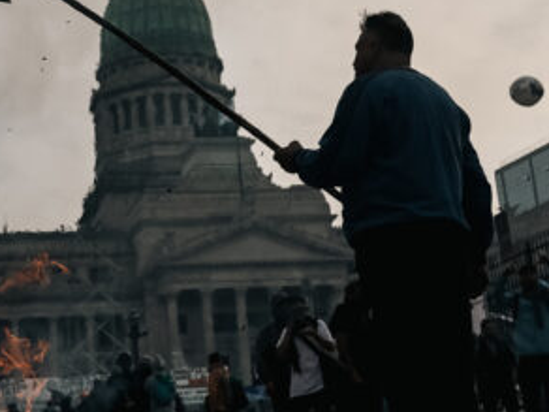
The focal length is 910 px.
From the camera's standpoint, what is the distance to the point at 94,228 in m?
62.9

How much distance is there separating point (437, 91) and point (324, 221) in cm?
5847

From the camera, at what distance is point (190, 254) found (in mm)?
54978

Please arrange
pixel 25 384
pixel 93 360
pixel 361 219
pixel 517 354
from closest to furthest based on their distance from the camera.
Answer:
pixel 361 219, pixel 517 354, pixel 25 384, pixel 93 360

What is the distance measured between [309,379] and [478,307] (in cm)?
976

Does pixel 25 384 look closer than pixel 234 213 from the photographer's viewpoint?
Yes

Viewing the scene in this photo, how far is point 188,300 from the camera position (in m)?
57.7

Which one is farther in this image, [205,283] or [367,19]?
[205,283]

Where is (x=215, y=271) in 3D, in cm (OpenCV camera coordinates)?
(-366, 403, 5572)

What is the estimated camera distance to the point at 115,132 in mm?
75079

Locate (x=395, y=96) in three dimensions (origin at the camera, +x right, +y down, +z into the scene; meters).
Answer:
(0.51, -0.46, 3.96)

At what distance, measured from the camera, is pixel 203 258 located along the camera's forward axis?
5534cm

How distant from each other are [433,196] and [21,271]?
58.2 m

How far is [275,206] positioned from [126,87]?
800 inches

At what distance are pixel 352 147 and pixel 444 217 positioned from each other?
482 millimetres

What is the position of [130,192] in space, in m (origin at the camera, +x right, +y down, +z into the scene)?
(-10.26, -0.93, 64.20)

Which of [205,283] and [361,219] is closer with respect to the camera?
[361,219]

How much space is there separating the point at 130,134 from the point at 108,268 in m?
16.8

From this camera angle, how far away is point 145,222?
57.9m

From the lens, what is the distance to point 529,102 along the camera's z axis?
2080 centimetres

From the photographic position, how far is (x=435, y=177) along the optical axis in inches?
152

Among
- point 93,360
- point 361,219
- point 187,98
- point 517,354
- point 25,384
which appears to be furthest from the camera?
point 187,98

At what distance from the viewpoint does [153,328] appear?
179ft
